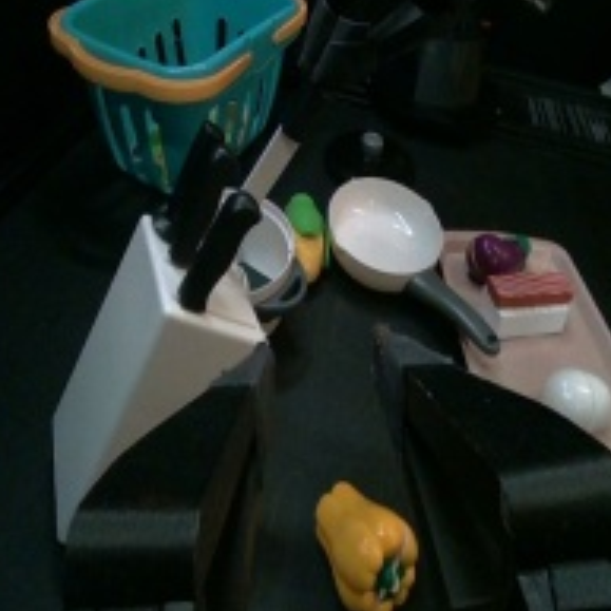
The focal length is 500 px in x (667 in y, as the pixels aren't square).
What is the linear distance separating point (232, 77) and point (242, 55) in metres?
0.02

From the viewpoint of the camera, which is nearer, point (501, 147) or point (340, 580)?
point (340, 580)

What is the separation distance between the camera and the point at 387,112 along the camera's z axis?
0.68m

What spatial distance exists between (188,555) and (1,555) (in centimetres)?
30.3

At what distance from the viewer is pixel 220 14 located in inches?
23.45

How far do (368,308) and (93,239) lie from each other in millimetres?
272

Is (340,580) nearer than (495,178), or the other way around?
(340,580)

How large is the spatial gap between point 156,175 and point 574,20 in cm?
71.6

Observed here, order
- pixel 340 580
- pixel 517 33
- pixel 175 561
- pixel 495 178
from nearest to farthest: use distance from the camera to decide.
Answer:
pixel 175 561 → pixel 340 580 → pixel 495 178 → pixel 517 33

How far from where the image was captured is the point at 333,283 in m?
0.47

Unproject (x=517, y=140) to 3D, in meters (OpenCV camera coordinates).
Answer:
(0.297, -0.173, 0.681)

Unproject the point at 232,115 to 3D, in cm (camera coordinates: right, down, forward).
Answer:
(-7.4, -14.6, 50.3)

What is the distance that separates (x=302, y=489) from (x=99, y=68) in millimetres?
324

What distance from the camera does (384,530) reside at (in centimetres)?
28.7

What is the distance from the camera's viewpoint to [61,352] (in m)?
0.40

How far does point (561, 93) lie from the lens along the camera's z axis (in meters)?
0.77

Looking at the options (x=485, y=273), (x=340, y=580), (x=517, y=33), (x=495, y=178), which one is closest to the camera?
(x=340, y=580)

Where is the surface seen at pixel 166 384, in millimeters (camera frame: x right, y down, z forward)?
(-73, 31, 263)

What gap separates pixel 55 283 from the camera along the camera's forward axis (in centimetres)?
44.7

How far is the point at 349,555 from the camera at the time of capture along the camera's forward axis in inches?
11.25

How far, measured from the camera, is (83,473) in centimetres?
28.3

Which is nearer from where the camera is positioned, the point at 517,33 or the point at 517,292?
the point at 517,292

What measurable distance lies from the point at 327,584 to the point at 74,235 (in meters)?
0.35
